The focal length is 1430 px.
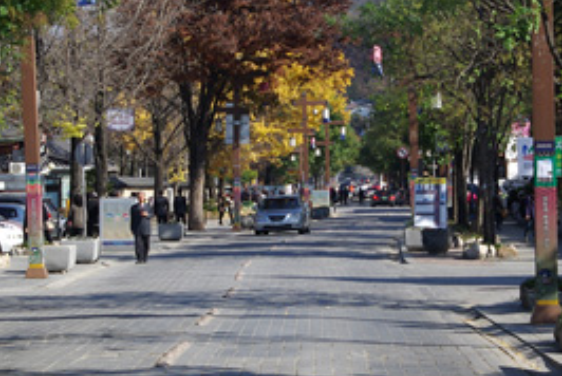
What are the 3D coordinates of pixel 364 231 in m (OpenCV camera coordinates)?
(3.63, 1.88, 62.05)

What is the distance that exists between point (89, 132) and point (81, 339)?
1211 inches

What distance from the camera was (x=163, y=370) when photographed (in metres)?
15.4

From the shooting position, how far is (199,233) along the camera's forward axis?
2375 inches

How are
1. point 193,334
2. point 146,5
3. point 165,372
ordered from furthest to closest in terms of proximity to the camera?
1. point 146,5
2. point 193,334
3. point 165,372

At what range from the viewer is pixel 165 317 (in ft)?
72.0

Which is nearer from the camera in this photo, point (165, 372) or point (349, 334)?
point (165, 372)

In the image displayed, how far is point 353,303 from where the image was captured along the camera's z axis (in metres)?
24.7

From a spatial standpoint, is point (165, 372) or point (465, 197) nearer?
point (165, 372)

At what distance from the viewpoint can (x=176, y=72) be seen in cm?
5580

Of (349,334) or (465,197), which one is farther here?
(465,197)

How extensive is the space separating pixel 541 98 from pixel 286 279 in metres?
10.1

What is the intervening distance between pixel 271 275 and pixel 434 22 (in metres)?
11.8

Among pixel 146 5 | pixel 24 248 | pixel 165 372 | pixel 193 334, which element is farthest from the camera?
pixel 146 5

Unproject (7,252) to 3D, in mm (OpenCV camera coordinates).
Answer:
(-8046, 1888, 42396)

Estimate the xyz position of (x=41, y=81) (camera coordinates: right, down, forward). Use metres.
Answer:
(-7.31, -3.26, 43.69)

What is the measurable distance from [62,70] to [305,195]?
30.3 meters

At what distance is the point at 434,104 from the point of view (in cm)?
4448

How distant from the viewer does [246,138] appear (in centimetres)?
6221

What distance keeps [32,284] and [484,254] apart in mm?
13138

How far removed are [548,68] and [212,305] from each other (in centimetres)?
702

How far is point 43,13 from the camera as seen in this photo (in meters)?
20.7

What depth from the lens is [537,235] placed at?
21670 millimetres
